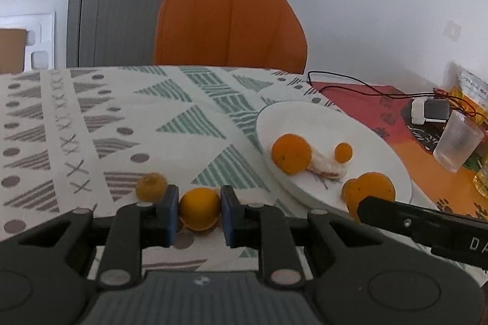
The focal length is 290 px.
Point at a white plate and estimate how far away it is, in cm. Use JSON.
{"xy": [322, 125], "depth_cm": 37.2}
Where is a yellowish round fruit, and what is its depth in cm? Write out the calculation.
Pixel: (200, 205)
Opposite edges: (199, 187), (199, 231)
Apparent size = 231 - 187 = 44 px
Physical size ≈ 2.1 cm
Depth = focal length · physical size / apparent size = 290 · 2.1 / 44 = 13.8 cm
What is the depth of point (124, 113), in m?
0.336
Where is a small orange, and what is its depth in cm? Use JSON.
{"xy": [292, 154], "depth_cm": 28.3}
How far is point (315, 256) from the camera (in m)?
0.081
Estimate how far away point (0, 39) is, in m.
1.214
